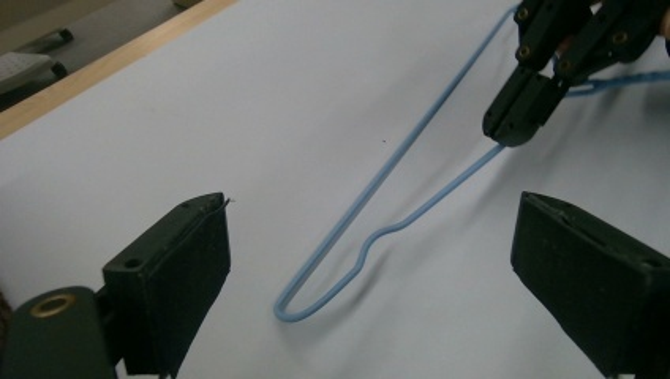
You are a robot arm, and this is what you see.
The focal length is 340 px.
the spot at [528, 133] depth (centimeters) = 18.9
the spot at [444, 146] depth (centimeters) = 26.8
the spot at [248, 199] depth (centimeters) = 25.5
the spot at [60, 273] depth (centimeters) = 23.3
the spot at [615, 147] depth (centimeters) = 24.9
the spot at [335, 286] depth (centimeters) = 20.7
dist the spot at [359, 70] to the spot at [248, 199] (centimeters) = 17.4
